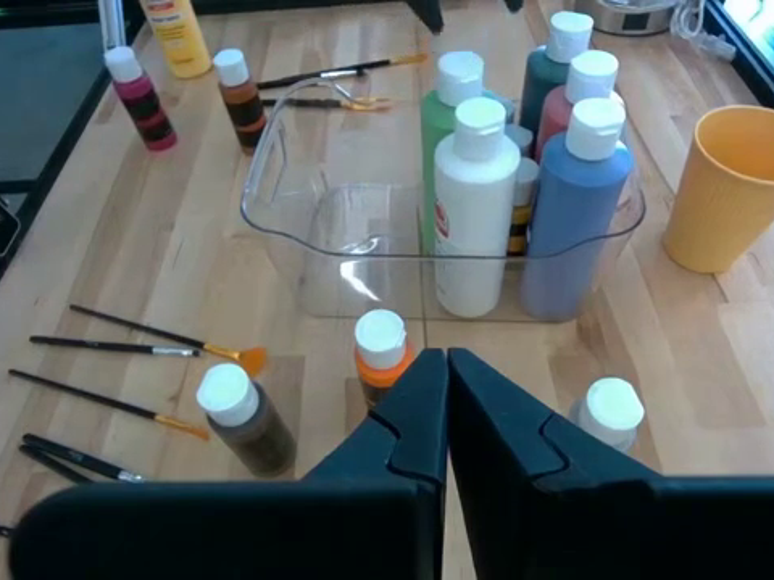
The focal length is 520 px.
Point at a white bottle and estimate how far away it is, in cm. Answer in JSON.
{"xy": [478, 153], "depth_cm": 28.0}
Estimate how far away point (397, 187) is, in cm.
48.7
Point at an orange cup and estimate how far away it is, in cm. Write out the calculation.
Location: (760, 153)
Opposite edges: (692, 144), (771, 222)
Span in the image = √((771 − 692)² + (222 − 144)²) = 111 px
True span ≈ 7.6 cm
Depth = focal length × true span / span in the image = 520 × 7.6 / 111 = 35.6 cm
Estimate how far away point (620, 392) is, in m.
0.249
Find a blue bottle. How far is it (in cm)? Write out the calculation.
Location: (586, 160)
Opposite edges: (539, 196), (610, 221)
Span in the image = √((610 − 539)² + (221 − 196)²) = 75 px
True span ≈ 4.3 cm
Depth = focal length × true span / span in the image = 520 × 4.3 / 75 = 29.8 cm
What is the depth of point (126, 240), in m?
0.466
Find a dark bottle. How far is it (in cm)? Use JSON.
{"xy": [244, 419], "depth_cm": 26.7}
